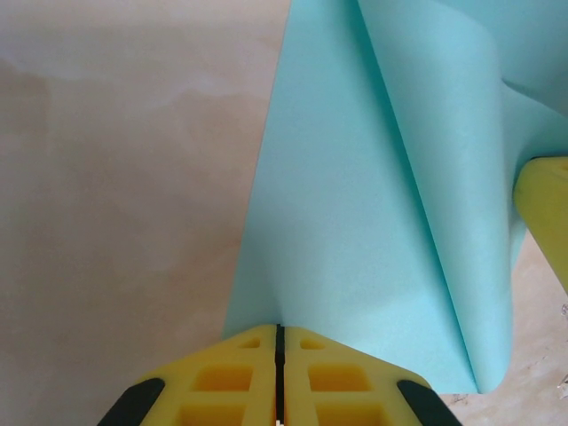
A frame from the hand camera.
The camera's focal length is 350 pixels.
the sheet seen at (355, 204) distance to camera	0.090 metres
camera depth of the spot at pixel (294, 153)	0.082 metres
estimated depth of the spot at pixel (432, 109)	0.075 metres
